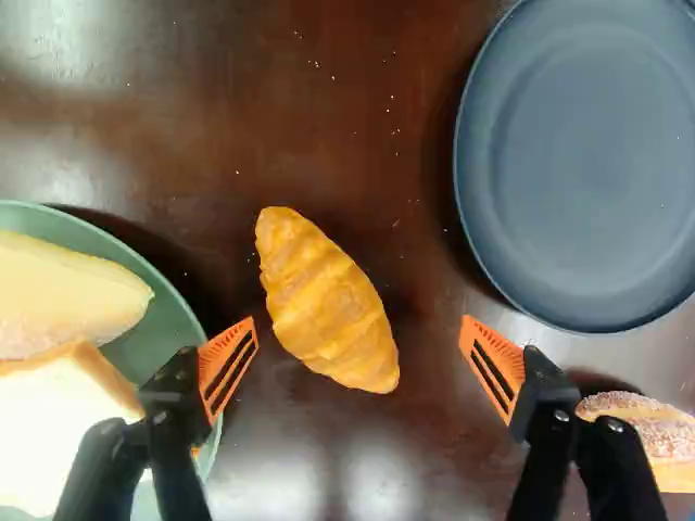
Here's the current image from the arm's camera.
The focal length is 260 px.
Figure out whether the dark blue plate near [592, 163] or the croissant is nearer the camera.
croissant
Edge to edge, how wide is the croissant in inches? Leave out the unit.
2.5
how far away is the table from the croissant
(in inches) Leave out the unit.
5.2
How big is the croissant along its longest side in inches? Leave out the unit.
4.7
